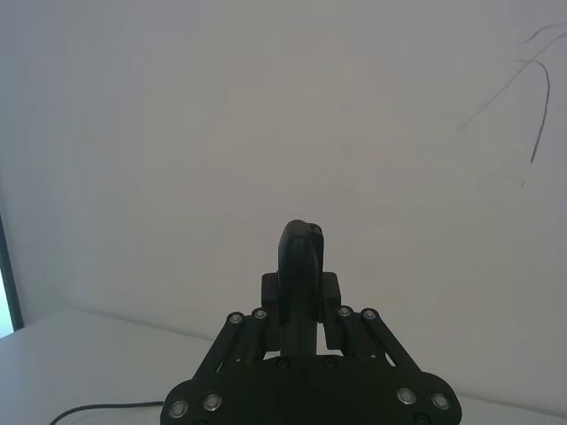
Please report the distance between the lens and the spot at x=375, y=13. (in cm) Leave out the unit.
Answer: 43.2
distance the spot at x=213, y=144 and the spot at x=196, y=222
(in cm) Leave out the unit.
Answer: 13.9
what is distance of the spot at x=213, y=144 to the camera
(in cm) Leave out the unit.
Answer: 55.7
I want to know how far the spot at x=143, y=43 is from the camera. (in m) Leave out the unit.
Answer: 0.569
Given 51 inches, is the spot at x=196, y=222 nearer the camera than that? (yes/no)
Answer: Yes.
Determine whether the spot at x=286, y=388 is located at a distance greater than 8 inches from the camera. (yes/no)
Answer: No.
